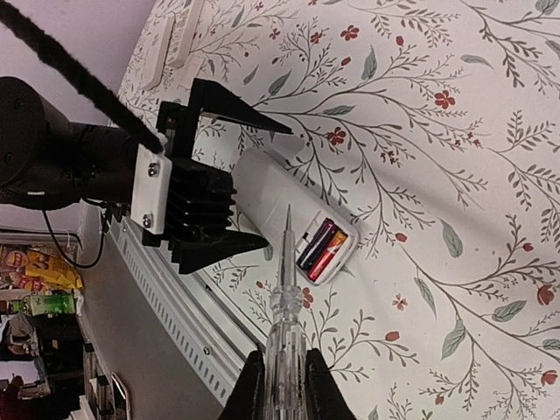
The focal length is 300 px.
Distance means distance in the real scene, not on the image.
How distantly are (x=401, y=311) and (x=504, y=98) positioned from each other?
0.16m

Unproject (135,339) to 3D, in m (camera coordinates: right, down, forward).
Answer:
(-0.251, 0.225, 0.436)

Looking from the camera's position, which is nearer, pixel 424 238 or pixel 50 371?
pixel 424 238

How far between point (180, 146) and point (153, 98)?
334 millimetres

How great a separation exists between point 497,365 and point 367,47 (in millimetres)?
252

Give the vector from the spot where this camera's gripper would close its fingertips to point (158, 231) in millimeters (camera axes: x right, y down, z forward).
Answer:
(-58, -42, 38)

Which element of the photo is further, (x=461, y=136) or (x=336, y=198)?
(x=336, y=198)

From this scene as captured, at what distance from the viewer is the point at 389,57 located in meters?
0.20

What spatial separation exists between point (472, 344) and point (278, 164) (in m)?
0.21

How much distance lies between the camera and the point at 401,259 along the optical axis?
18.9 cm

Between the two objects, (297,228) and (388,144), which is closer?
(388,144)

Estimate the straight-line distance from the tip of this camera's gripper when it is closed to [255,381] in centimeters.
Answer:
2.6

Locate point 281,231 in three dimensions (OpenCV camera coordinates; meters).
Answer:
(0.000, 0.019, 0.243)

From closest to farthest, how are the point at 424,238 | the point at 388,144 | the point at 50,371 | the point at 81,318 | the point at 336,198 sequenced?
1. the point at 424,238
2. the point at 388,144
3. the point at 336,198
4. the point at 81,318
5. the point at 50,371

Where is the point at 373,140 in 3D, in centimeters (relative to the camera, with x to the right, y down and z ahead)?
(6.7, -5.0, 20.8)

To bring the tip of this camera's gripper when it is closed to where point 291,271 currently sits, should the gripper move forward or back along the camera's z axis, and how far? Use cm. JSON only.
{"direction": "forward", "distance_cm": 2.3}

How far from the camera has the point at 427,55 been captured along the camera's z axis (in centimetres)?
18.1

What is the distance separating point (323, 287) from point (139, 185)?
15.4 centimetres

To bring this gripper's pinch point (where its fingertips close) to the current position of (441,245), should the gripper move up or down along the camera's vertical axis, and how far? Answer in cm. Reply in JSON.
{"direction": "up", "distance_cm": 2.9}

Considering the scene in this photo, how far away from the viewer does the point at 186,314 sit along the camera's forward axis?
13.18 inches

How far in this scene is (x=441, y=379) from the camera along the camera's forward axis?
0.525ft

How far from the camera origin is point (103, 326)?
0.55 metres

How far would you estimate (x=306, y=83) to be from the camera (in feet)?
0.82

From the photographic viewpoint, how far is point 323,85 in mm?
237

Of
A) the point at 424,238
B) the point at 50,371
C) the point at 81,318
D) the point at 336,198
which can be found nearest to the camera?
the point at 424,238

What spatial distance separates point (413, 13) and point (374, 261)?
0.20 metres

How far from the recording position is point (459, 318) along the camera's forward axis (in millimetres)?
159
